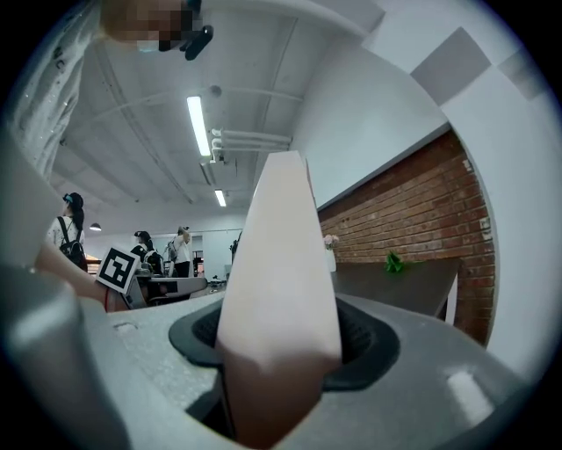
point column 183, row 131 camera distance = 200 cm
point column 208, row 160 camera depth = 235 cm
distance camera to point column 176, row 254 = 250 cm
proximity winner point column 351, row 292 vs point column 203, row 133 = Point column 351, row 292
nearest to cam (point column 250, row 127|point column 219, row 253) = Point column 250, row 127
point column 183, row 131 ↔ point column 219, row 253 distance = 438 cm
